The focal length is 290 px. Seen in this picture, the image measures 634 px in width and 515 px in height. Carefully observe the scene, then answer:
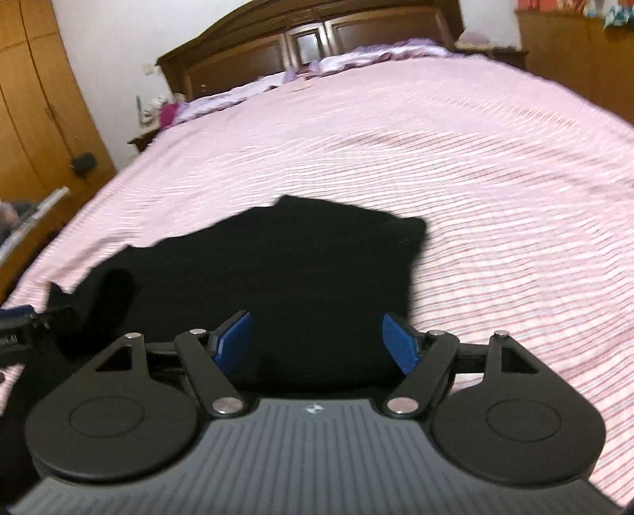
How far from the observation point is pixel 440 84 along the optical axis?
0.671m

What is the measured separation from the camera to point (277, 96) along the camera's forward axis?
104.9cm

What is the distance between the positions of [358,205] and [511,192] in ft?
0.537

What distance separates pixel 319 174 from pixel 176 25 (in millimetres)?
2229

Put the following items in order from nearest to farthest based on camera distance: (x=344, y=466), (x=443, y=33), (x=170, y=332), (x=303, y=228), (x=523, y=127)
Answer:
(x=344, y=466) < (x=170, y=332) < (x=303, y=228) < (x=523, y=127) < (x=443, y=33)

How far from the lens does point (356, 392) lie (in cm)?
13.7

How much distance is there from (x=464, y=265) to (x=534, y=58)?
87.78 inches

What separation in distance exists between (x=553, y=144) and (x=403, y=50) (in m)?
1.231

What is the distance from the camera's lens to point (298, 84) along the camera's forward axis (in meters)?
1.158

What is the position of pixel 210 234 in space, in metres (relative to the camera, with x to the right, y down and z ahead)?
(-0.126, -0.020, 0.334)

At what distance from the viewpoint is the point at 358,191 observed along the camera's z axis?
12.73 inches

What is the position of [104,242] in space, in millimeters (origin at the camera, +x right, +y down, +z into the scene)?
(-385, -17, 442)

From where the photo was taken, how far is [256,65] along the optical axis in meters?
1.674

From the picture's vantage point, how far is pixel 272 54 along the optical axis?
5.362 ft

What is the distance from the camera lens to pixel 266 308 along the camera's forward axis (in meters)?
0.217

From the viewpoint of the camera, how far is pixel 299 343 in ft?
0.559

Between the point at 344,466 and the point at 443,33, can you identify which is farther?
the point at 443,33

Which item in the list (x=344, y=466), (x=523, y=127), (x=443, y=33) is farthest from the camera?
(x=443, y=33)

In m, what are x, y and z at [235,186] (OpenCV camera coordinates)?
(-0.123, -0.096, 0.425)

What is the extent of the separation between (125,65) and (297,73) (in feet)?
5.208

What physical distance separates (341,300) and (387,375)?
73 mm

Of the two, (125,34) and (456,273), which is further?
(125,34)
